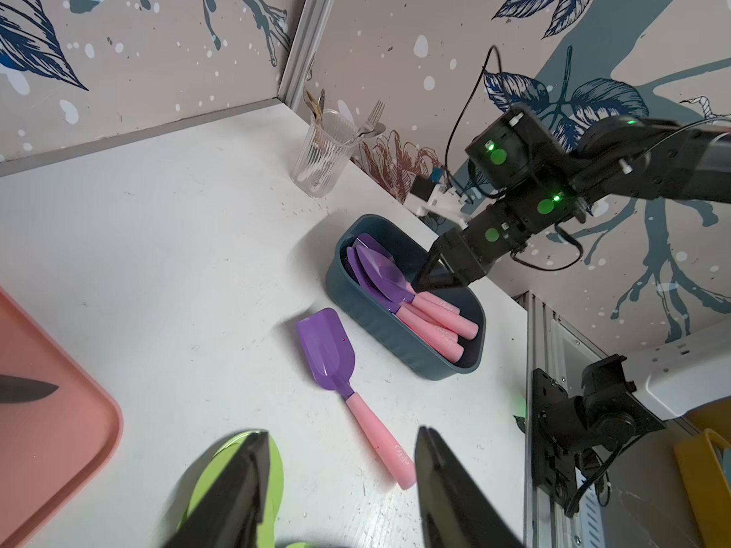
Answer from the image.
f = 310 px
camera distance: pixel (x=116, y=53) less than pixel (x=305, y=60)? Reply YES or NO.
YES
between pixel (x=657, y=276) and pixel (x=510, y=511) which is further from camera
pixel (x=657, y=276)
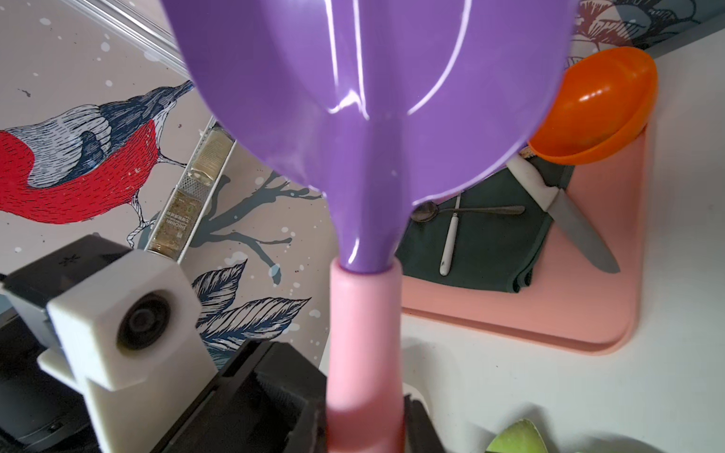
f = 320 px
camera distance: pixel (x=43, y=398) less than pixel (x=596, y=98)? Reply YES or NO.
YES
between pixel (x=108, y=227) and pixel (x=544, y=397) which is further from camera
pixel (x=108, y=227)
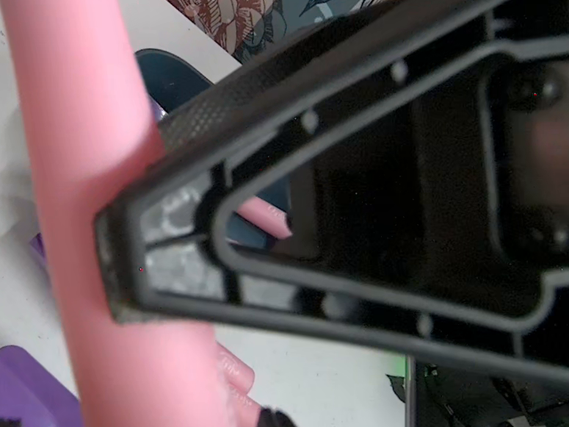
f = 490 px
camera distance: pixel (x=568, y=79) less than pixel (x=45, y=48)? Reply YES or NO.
NO
